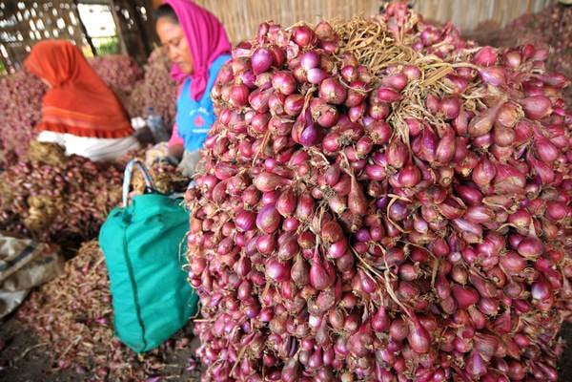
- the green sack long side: 0.58 m
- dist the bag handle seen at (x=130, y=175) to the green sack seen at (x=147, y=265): 0.28 m
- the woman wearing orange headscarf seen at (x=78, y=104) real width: 0.44 m
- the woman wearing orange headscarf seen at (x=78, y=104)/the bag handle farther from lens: the woman wearing orange headscarf
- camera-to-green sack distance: 1.33 m
